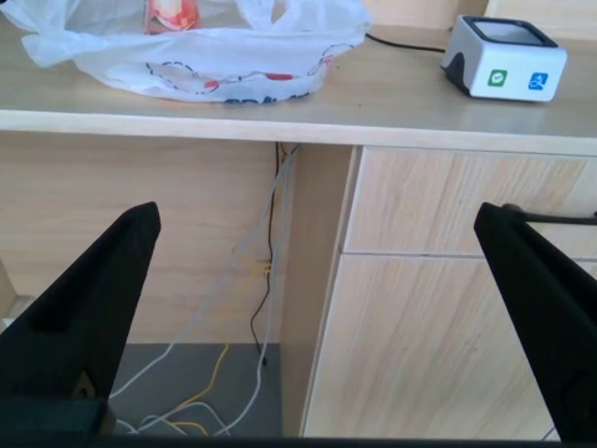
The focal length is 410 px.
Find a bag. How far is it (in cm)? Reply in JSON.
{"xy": [204, 50], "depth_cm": 36.3}
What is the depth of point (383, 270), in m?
0.481
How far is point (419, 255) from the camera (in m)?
0.470
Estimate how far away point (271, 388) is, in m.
1.171
